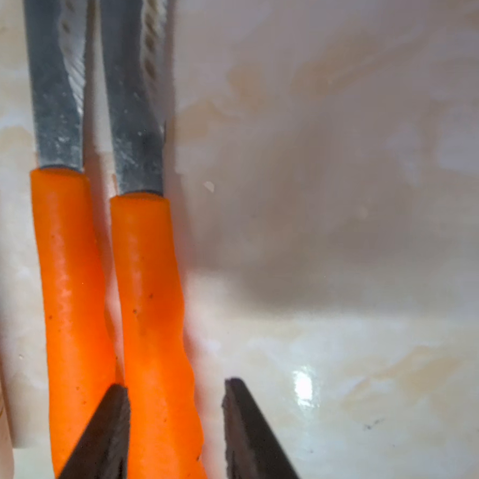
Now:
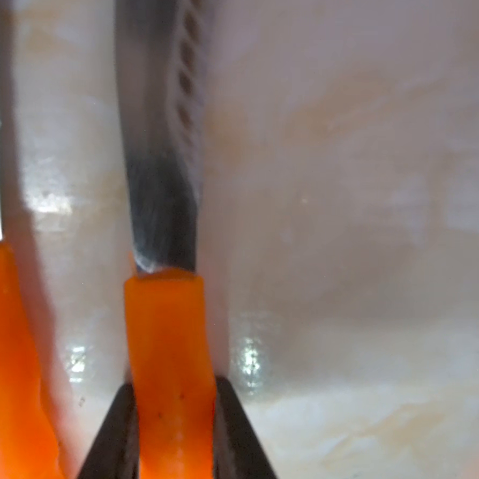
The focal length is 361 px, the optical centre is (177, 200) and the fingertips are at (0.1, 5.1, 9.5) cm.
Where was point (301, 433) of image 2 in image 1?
[322, 371]
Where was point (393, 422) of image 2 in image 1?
[409, 365]
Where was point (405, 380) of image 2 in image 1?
[417, 320]
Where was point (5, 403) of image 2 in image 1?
[79, 303]
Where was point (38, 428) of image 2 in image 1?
[101, 331]
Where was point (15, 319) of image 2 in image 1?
[88, 234]
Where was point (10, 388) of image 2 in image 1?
[83, 291]
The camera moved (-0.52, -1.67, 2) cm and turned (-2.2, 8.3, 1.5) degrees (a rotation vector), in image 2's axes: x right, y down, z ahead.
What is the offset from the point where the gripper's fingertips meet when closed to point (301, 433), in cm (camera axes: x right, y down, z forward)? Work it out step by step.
Match in image 1: (322, 371)
Lens distortion: small
Without the rotation = (322, 371) rotated by (2.2, -8.3, -1.5) degrees = (266, 344)
Parallax in y = 344 - 433 = -89 px
Pixels from centre = 344 - 200 = 144 px
Depth = (focal length * move down - pixels from centre * move ahead) / parallax = (361 * (-1.67) - 144 * 2) / (-89) = (-602.87 - 288) / (-89) = -890.87 / (-89) = 10.0 cm
Right of the camera ≈ 3.5 cm
Down from the camera ≈ 6.0 cm
Offset = (right, down, depth) - fingertips = (3.5, 6.0, 10.0) - (0.1, 5.1, 9.5) = (3.4, 0.9, 0.5) cm
If I closed now, would that point be between the fingertips? maybe
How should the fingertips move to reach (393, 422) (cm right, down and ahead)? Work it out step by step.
Match in image 1: (409, 365)
Lens distortion: small
Without the rotation = (409, 365) rotated by (2.2, -8.3, -1.5) degrees = (342, 332)
Parallax in y = 332 - 422 = -90 px
Pixels from centre = 332 - 200 = 132 px
Depth = (focal length * move down - pixels from centre * move ahead) / parallax = (361 * (-1.67) - 132 * 2) / (-90) = (-602.87 - 264) / (-90) = -866.87 / (-90) = 9.6 cm
Right of the camera ≈ 5.8 cm
Down from the camera ≈ 5.5 cm
Offset = (right, down, depth) - fingertips = (5.8, 5.5, 9.6) - (0.1, 5.1, 9.5) = (5.7, 0.4, 0.1) cm
If I closed now, would that point be between the fingertips? no
